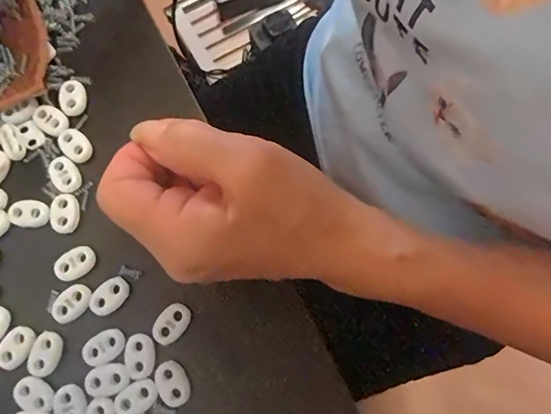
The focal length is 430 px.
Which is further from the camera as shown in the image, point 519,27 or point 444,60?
point 444,60

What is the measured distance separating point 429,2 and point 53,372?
26.4 centimetres

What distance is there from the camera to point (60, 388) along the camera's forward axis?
22.3 centimetres

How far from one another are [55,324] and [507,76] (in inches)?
9.89

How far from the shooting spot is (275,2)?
2.538ft

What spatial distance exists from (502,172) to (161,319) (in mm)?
188

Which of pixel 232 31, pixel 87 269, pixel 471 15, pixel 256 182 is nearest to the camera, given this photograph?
pixel 256 182

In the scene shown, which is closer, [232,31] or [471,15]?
[471,15]

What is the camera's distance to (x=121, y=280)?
0.236 metres

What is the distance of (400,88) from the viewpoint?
0.257m

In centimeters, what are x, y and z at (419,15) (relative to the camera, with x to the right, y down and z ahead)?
(7.0, -9.3, 20.8)

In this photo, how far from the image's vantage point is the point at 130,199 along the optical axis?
176 mm

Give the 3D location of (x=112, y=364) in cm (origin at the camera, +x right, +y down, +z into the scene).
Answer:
(-8.5, 8.3, 22.5)

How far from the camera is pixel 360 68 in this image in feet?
1.012

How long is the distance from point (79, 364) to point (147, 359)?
1.41 inches

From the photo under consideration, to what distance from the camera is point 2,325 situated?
0.231m

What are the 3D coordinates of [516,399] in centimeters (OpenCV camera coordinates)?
(56.5, 45.2, 100.7)

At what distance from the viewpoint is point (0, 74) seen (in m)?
0.264

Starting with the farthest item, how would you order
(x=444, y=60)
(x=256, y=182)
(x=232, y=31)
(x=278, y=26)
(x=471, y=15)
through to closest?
1. (x=232, y=31)
2. (x=278, y=26)
3. (x=444, y=60)
4. (x=471, y=15)
5. (x=256, y=182)

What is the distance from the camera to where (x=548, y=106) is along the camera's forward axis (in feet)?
0.551

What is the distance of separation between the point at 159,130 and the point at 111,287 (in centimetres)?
10.1

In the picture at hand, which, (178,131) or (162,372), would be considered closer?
(178,131)
